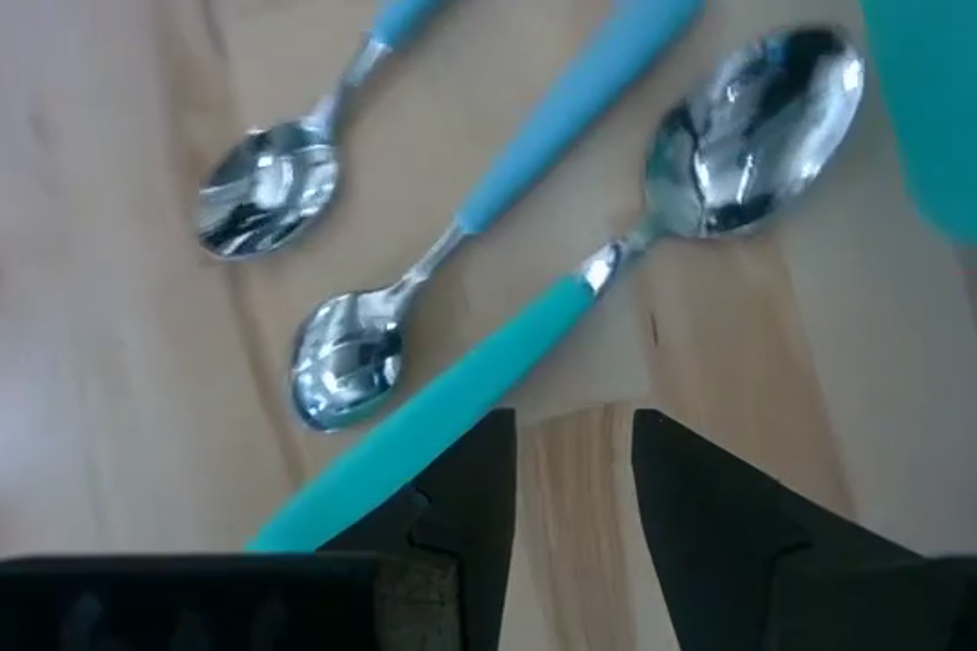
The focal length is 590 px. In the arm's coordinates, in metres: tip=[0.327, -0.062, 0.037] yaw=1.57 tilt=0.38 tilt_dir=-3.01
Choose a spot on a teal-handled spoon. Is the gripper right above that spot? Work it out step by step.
Teal-handled spoon: pixel (536, 344)
Going straight down, the gripper lands at: (571, 409)
Gap right in the image ≈ -0.008 m
Gap up in the image ≈ 0.017 m
Image right, in the arm's axes = (cos(yaw), sin(yaw)) = (cos(1.57), sin(1.57)) = (0.001, 1.000)
Image up, in the arm's axes = (-sin(yaw), cos(yaw)) = (-1.000, 0.001)
Move = gap right * image right + gap up * image up = -0.008 * (0.001, 1.000) + 0.017 * (-1.000, 0.001) = (-0.017, -0.008) m
Goal = tip + move = (0.327, -0.062) + (-0.017, -0.008) = (0.310, -0.070) m
Length of the move = sqrt((-0.017)^2 + (-0.008)^2) = 0.019 m
Lined up (within 0.02 m)? 0.019 < 0.02, so yes
